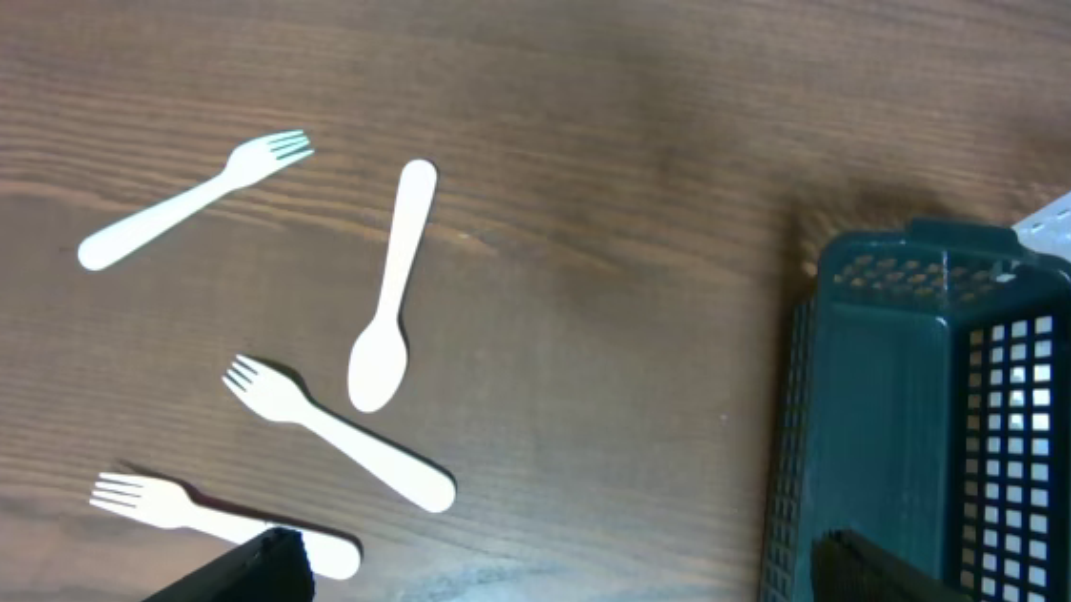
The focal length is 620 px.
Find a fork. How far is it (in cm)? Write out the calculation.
Position in the image: (273, 151)
Edge pixels: (78, 258), (303, 134)
Apparent span = sqrt((303 - 78)^2 + (258 - 134)^2) = 257 px
Real span: about 16.3 cm
Depth = focal length * real span / apparent span = 620 * 16.3 / 257 = 39.3 cm
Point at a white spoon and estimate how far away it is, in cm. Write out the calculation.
Position in the image: (380, 351)
Edge pixels: (365, 410), (433, 166)
Apparent span = sqrt((433 - 365)^2 + (410 - 166)^2) = 253 px
Real span: about 16.0 cm
Depth = focal length * real span / apparent span = 620 * 16.0 / 253 = 39.2 cm
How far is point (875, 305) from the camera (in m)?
0.375
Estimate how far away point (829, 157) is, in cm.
39.7
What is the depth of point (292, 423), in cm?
37.5
